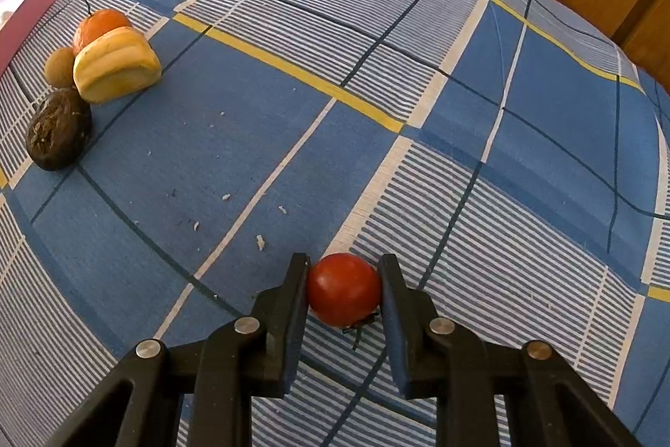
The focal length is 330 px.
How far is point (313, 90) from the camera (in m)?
0.158
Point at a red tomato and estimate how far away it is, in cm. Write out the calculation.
Position in the image: (342, 286)
Endpoints: (314, 311), (372, 267)
Apparent size = √((372 − 314)² + (311 − 267)²) = 73 px
Real size ≈ 2.5 cm
Distance from the camera = focal length × real size / apparent size = 330 × 2.5 / 73 = 11.3 cm
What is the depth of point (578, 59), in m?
0.198
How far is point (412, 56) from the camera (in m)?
0.175
